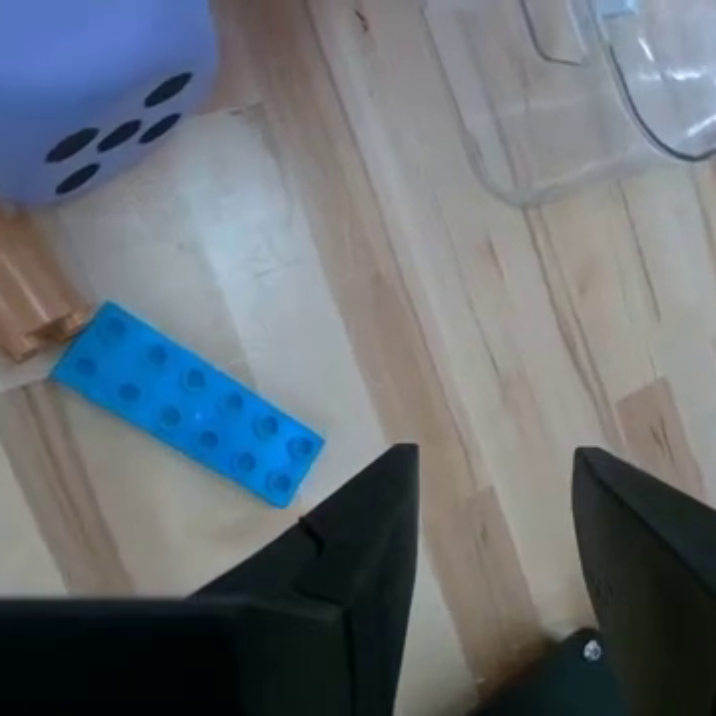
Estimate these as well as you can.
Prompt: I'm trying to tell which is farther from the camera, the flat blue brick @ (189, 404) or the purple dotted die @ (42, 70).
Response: the flat blue brick

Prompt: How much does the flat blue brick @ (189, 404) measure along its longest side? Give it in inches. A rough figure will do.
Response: 4 inches

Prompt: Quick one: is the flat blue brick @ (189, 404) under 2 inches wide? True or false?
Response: true

